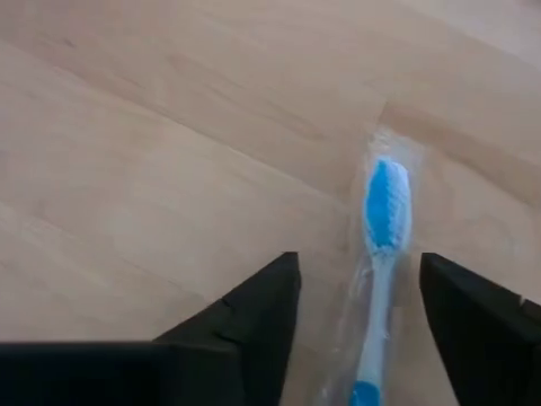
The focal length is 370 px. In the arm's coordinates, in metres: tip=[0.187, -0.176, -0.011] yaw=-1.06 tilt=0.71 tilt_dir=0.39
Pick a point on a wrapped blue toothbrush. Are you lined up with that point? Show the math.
Wrapped blue toothbrush: at (383, 220)
Where the gripper would land, going straight down: (358, 266)
Offset right in the picture ≈ 0.007 m
Offset up in the picture ≈ 0.012 m
Picture right, in the arm's axes = (cos(yaw), sin(yaw)) = (cos(-1.06), sin(-1.06)) = (0.489, -0.872)
Picture up, in the arm's axes = (-sin(yaw), cos(yaw)) = (0.872, 0.489)
Move = offset right × picture right + offset up × picture up = 0.007 × (0.489, -0.872) + 0.012 × (0.872, 0.489) = (0.014, 0.000) m
New position = tip + move = (0.187, -0.176) + (0.014, 0.000) = (0.201, -0.176) m
Length of the move = √(0.014² + 0.000²) = 0.014 m
Lined up (within 0.02 m)? 0.014 < 0.02, so yes
